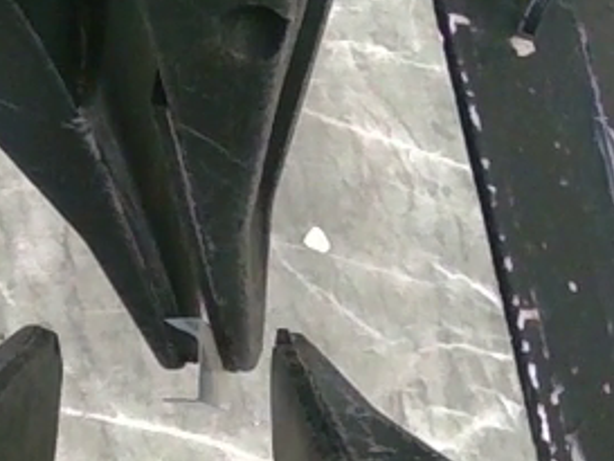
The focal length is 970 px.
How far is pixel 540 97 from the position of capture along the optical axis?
41.1 centimetres

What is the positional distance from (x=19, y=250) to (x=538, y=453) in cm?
20.4

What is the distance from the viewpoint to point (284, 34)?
0.108m

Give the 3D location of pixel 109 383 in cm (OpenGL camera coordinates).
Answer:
(-6.4, -4.9, -30.9)

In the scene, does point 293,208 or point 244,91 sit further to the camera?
point 293,208

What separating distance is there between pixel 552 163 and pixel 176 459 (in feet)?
0.645

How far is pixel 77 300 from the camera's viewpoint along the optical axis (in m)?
0.311

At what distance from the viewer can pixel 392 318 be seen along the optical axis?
0.359 meters

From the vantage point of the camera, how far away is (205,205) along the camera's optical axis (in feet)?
0.434

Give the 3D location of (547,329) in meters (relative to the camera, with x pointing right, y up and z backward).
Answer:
(0.091, -0.038, -0.385)

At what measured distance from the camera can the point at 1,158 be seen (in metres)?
0.311

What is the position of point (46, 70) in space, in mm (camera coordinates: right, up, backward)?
(-30, 19, -111)

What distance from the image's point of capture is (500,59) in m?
0.408

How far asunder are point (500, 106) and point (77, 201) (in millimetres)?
295

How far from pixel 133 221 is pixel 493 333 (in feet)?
0.857

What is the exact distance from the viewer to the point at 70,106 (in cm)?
11.6

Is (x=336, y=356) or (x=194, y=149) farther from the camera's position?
(x=336, y=356)

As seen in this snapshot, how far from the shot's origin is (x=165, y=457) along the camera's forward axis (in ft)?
1.021

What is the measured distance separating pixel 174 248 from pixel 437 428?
23.2 centimetres

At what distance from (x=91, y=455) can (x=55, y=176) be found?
0.637 feet
